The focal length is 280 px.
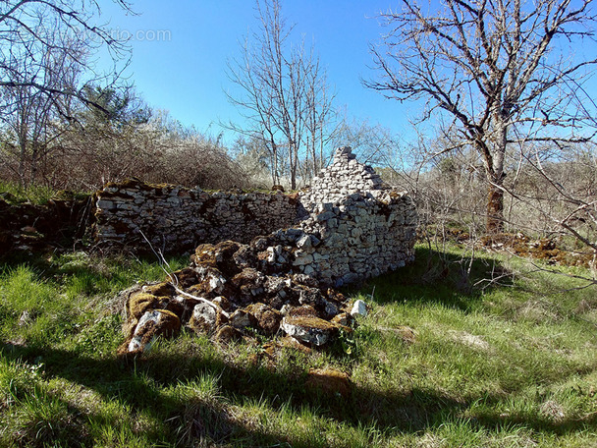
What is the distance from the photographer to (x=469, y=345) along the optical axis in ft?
11.3

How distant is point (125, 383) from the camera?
2338 millimetres

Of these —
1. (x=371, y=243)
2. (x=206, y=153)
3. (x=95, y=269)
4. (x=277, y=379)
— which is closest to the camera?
(x=277, y=379)

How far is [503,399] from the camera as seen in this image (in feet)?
8.73

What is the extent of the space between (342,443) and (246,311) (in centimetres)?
168

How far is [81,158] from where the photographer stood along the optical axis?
306 inches

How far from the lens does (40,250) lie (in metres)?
5.04

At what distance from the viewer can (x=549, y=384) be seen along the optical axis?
293 cm

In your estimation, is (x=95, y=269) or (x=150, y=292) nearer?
(x=150, y=292)

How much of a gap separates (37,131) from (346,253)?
9.06 metres

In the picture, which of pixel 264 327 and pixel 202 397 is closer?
pixel 202 397

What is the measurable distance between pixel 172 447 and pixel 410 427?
1778 mm

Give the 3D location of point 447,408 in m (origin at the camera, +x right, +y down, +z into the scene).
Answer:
(1.33, 1.64, 2.49)

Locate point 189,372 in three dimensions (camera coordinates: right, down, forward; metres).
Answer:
(-0.98, 1.33, 2.49)

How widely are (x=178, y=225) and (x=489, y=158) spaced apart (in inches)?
391

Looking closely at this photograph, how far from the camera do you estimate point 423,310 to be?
14.2 ft

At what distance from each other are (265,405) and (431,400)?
5.05ft

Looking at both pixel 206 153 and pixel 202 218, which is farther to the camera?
pixel 206 153

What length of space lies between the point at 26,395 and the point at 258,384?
167 centimetres

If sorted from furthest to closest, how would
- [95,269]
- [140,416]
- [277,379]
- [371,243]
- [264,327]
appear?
1. [371,243]
2. [95,269]
3. [264,327]
4. [277,379]
5. [140,416]

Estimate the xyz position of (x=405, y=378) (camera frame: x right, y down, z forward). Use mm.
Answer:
(1068, 1551, 2791)

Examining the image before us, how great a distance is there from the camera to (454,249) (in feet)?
30.3

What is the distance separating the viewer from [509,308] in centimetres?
484
